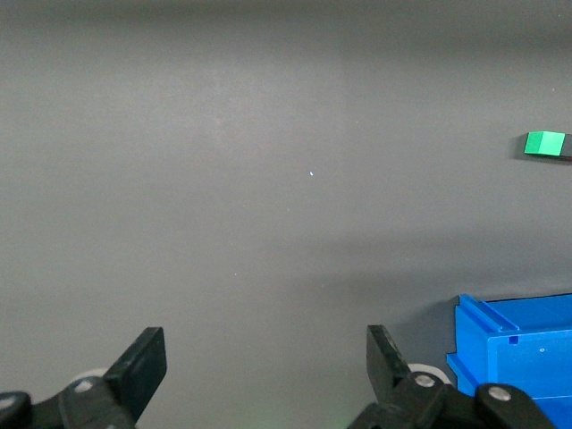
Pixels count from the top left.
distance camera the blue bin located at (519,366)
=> approx. 65 centimeters
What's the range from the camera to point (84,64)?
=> approx. 57 centimeters
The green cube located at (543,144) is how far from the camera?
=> approx. 55 centimeters
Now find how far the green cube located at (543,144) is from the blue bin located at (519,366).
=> approx. 41 centimeters
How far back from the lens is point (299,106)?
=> approx. 58 centimeters
